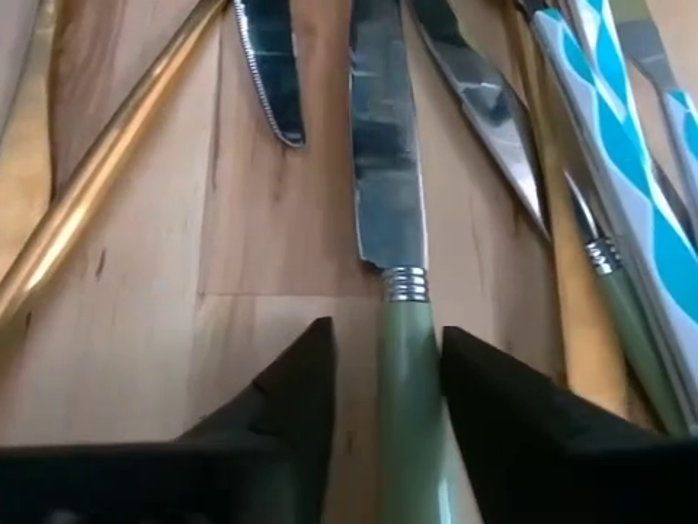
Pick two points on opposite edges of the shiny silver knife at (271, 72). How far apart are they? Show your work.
Actual size ≈ 1.1 cm
Edges: (252, 76), (296, 67)
Size in pixels = √((296 - 252)² + (76 - 67)²) = 45 px
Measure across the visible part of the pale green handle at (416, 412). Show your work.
Actual size ≈ 1.3 cm
Edges: (379, 413), (443, 412)
Size in pixels = √((443 - 379)² + (413 - 412)²) = 64 px
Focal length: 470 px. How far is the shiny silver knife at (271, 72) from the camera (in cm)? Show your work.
Distance = focal length × actual size / size in pixels = 470 × 1.1 / 45 = 11.5 cm
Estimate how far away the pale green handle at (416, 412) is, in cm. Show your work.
Distance = focal length × actual size / size in pixels = 470 × 1.3 / 64 = 9.5 cm
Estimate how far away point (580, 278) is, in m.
0.104
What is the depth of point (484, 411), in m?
0.080
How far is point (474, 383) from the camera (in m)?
0.084
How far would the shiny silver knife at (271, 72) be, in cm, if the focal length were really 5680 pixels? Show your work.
Distance = focal length × actual size / size in pixels = 5680 × 1.1 / 45 = 138.8 cm
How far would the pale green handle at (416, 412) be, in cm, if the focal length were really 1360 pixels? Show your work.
Distance = focal length × actual size / size in pixels = 1360 × 1.3 / 64 = 27.6 cm
